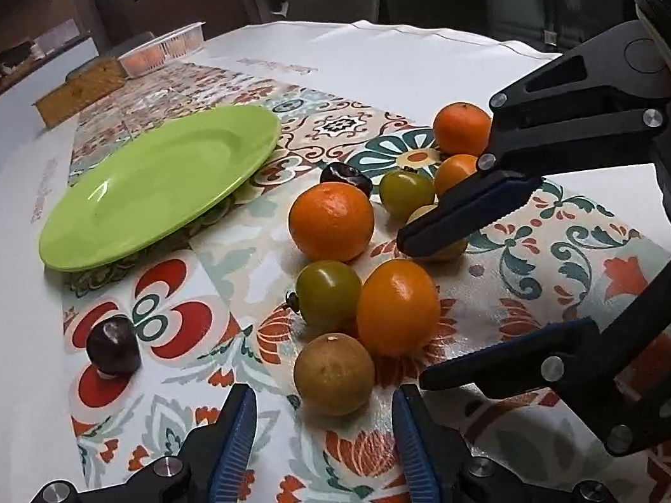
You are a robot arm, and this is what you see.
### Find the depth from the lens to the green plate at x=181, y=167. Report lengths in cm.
29.9 centimeters

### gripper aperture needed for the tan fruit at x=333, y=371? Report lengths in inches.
1.0 inches

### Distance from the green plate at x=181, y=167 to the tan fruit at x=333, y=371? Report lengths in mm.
252 millimeters

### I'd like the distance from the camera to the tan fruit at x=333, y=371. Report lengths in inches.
4.8 inches

